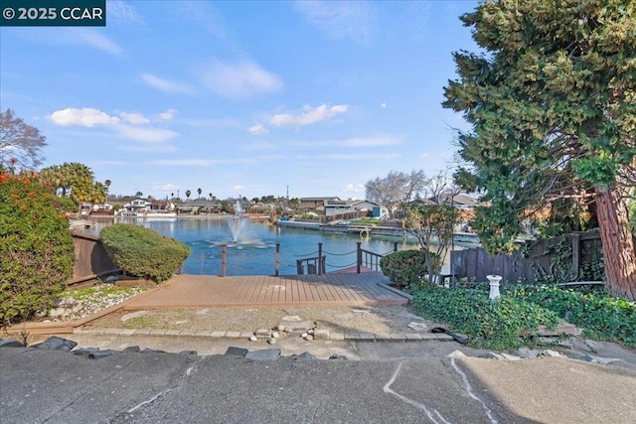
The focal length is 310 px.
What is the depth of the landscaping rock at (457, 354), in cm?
285.7
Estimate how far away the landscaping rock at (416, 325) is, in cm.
393.4
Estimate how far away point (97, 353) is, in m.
2.742
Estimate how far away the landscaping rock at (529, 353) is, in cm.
303.5
